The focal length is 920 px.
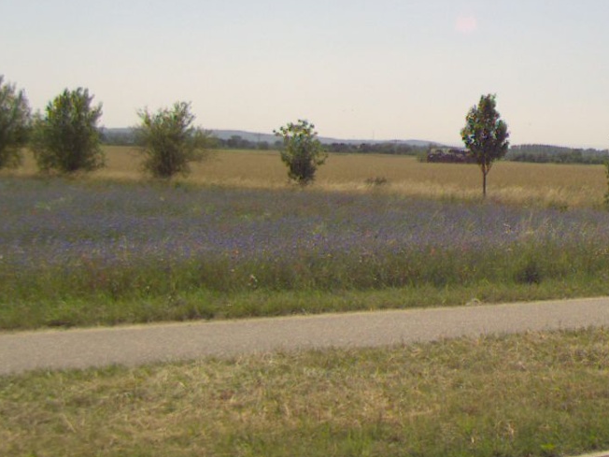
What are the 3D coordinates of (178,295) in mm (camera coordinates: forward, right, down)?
(11139, -1390, 737)

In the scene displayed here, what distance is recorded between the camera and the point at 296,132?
156ft

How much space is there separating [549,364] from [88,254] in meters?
6.63

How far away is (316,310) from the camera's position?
11.2m

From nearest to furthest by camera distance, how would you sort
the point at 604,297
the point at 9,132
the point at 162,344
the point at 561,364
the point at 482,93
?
the point at 561,364 → the point at 162,344 → the point at 604,297 → the point at 482,93 → the point at 9,132

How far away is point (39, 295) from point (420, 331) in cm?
443

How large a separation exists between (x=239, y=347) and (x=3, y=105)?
176ft

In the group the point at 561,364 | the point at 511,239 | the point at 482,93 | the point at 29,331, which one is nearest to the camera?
the point at 561,364

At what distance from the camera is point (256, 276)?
41.0 ft

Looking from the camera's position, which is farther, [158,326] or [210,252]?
[210,252]

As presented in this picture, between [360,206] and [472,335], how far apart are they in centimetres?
1814

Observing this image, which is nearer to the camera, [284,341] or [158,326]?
[284,341]

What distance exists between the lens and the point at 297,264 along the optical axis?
1285 cm

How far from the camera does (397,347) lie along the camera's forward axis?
8.05 m

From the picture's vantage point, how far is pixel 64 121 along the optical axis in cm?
5509

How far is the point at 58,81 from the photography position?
5480 cm

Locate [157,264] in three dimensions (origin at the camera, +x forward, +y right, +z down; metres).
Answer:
(12.28, -1.80, 0.43)

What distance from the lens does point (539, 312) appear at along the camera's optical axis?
1043 cm

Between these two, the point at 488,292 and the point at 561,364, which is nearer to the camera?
the point at 561,364

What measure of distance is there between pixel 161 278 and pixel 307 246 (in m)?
2.19

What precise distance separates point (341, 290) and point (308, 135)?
3617 cm

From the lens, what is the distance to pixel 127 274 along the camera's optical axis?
474 inches

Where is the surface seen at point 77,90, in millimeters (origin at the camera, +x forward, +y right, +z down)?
(54712, -12347, -7523)
